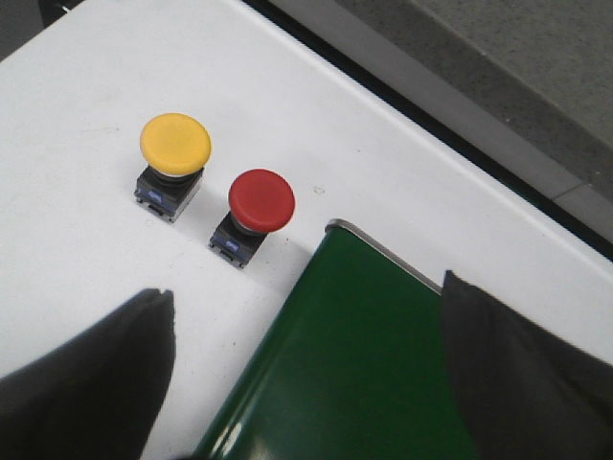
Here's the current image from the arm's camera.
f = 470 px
Seen from the wrist camera, if the arm fetches the yellow button at <175, 143> and brings it back to the gripper's starting point, is the trip out a move to the left?
a. no
b. yes
b

Nudging the yellow button at <175, 143> sideways with fingers on its right side in the camera's view: toward the gripper or away from the gripper?
a. away from the gripper
b. toward the gripper
a

